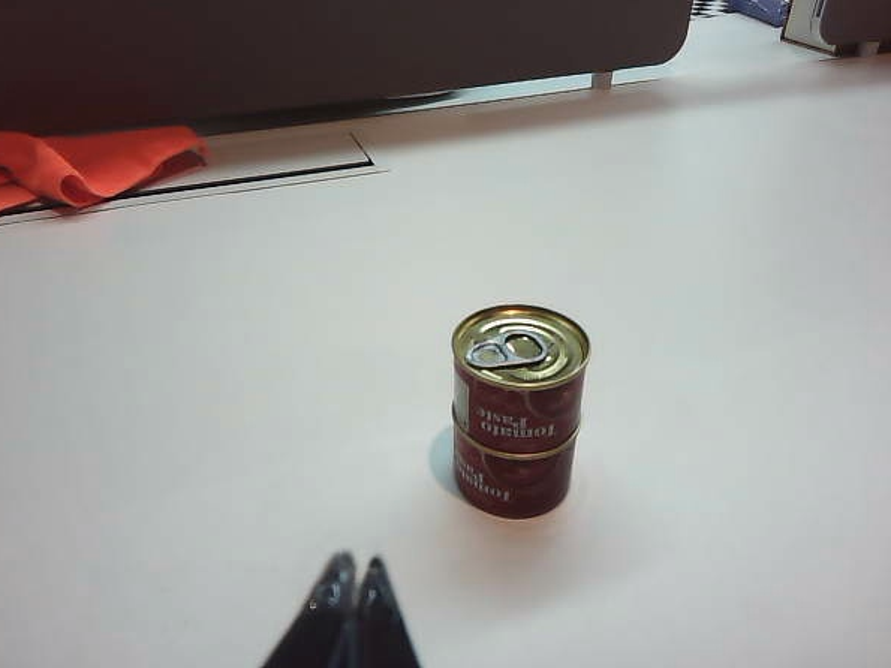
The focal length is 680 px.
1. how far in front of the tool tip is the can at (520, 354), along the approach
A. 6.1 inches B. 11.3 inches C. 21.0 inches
A. 6.1 inches
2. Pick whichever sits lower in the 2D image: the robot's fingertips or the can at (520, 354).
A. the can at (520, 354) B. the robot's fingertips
B. the robot's fingertips
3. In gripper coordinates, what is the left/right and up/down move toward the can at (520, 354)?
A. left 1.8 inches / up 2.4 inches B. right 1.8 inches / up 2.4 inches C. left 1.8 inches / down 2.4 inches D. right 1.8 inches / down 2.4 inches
D. right 1.8 inches / down 2.4 inches
